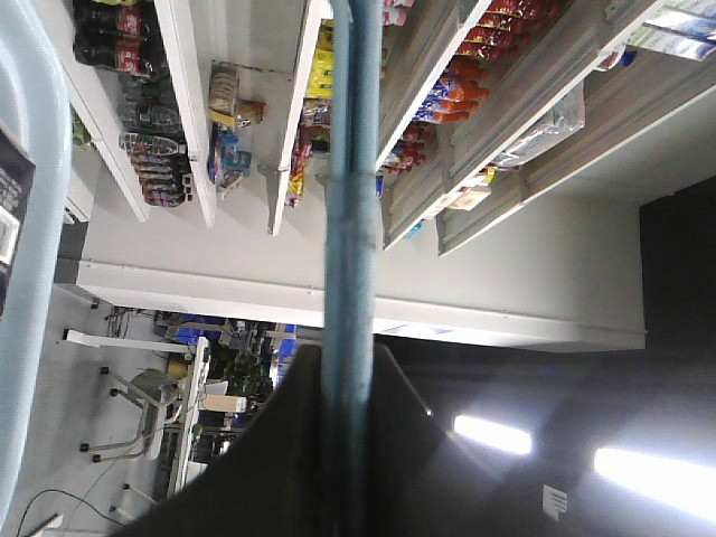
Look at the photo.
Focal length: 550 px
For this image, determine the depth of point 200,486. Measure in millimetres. 68mm.
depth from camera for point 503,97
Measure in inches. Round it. 62in from the camera.
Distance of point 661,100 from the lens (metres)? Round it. Estimated at 1.37m.
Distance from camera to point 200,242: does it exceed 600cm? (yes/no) no
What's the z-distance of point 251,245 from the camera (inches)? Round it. I'd say 111in.
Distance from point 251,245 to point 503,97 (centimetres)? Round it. ~162cm
